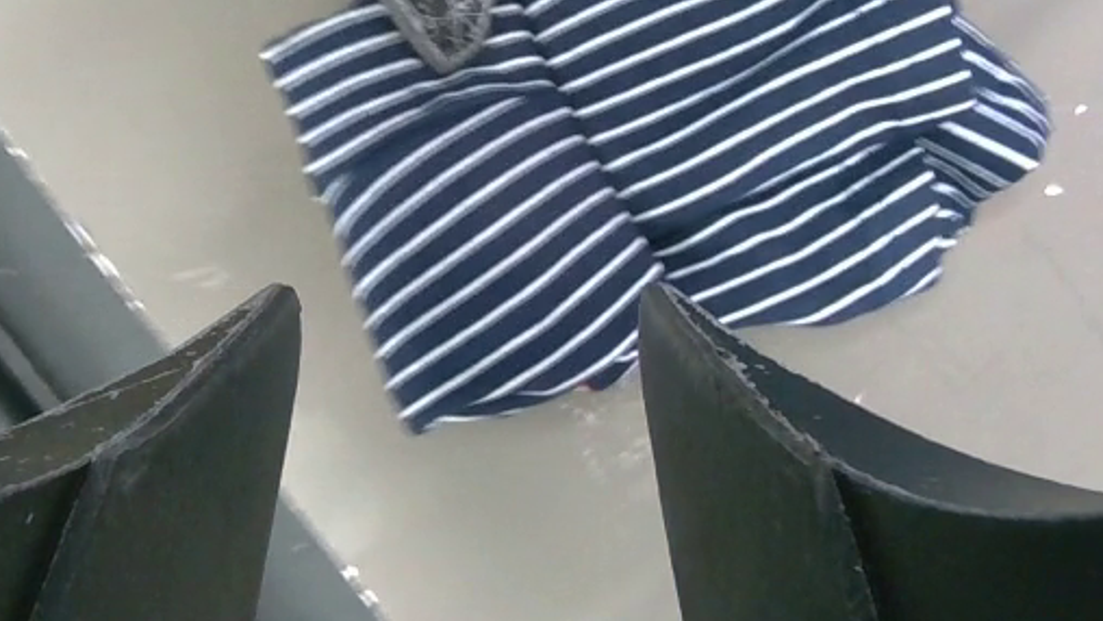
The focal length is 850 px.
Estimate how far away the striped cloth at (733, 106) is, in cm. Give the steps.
Actual size ≈ 14.4 cm
Opposite edges: (350, 272), (958, 9)
Apparent size = √((958 - 350)² + (272 - 9)²) = 662 px
Depth = focal length · actual size / apparent size = 850 · 14.4 / 662 = 18.5 cm
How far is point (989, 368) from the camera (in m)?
0.21
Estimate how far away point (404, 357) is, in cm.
18.3
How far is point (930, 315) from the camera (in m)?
0.21
